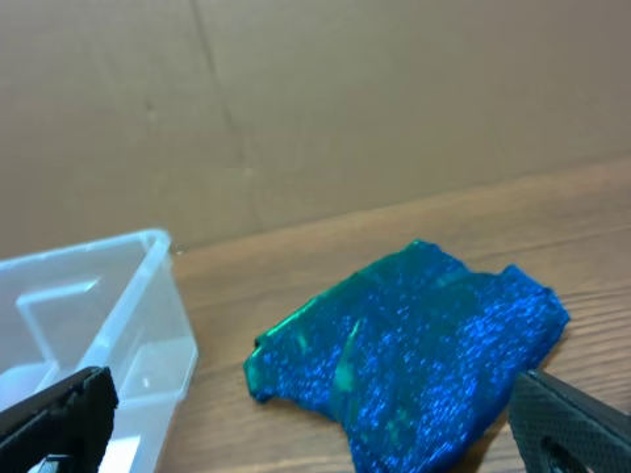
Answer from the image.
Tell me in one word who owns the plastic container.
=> Unknown
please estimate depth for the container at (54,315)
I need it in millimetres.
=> 438 millimeters
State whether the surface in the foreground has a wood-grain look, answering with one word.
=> Yes
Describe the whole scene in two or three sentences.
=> A piece of shiny blue and green fabric lies crumpled on a brown wood-grain surface, with a clear plastic container to its left. Dark gripper fingers reach in from the lower left and lower right corners. A plain brownish surface fills the background.
